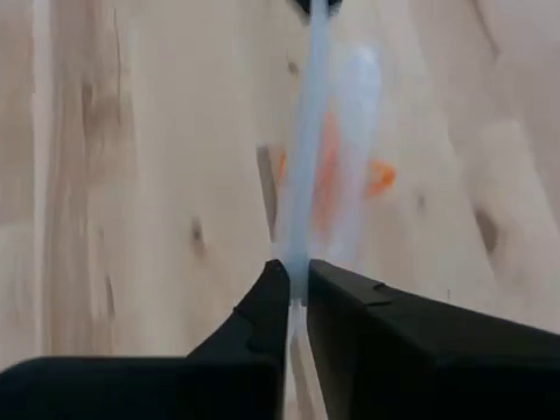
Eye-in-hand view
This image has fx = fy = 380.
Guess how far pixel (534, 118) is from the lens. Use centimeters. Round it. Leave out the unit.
26
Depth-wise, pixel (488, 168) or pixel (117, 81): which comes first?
pixel (488, 168)
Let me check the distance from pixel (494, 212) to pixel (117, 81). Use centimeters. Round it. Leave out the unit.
29
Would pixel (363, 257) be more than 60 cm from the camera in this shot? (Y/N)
N
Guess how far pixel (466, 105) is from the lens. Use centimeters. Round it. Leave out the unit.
27
